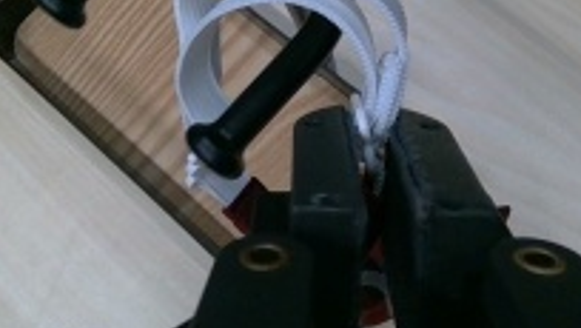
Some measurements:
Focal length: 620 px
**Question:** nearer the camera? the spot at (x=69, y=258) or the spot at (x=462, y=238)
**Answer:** spot at (x=462, y=238)

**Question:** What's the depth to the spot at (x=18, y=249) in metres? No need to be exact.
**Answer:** 0.32

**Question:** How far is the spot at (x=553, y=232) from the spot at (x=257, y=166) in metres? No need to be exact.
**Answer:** 0.14

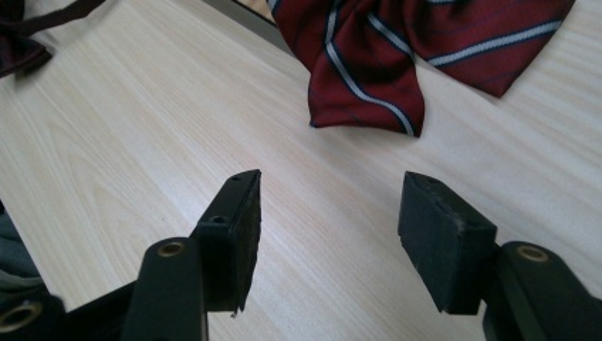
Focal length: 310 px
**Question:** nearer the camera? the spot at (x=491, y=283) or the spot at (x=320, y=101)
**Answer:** spot at (x=491, y=283)

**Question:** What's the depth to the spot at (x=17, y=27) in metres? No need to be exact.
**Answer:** 0.26

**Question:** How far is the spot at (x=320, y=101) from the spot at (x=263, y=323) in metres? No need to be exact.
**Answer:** 0.12

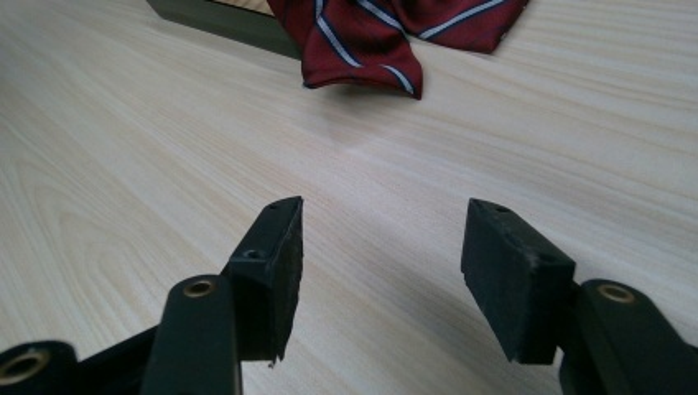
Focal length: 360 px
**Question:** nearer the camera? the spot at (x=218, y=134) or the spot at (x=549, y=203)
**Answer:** spot at (x=549, y=203)

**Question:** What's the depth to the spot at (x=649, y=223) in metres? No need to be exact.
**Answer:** 0.13

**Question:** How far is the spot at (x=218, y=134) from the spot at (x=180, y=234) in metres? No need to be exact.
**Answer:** 0.06

